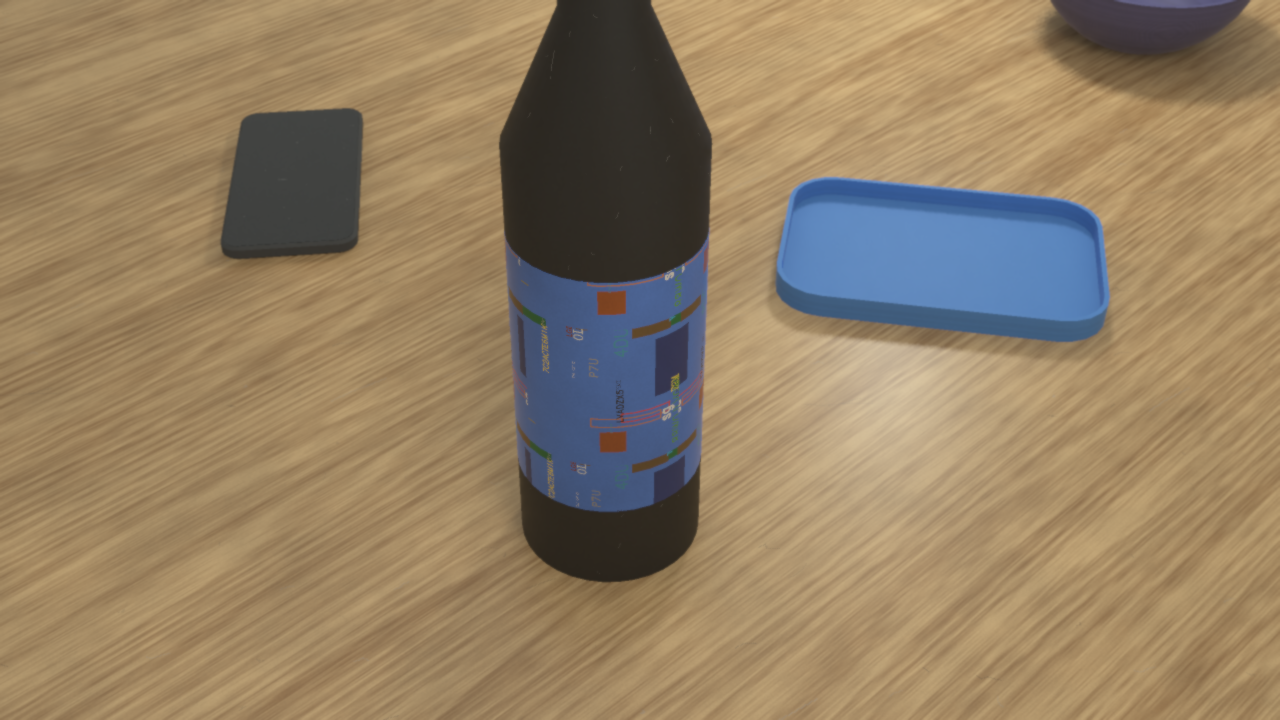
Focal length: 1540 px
what is distance of the phone @ (295, 184) to the camera
I need it in millimetres. -> 863
Depth estimate for the tray @ (944, 259), please. I need it in millimetres. -> 815
The spot at (228, 238) and the spot at (395, 705): which is further from the camera? -> spot at (228, 238)
what is distance between the tray @ (944, 259) and the phone @ (295, 184)
I need it in millimetres. -> 361
Distance of the spot at (278, 228) from camera < 500 millimetres? Answer yes or no. -> no
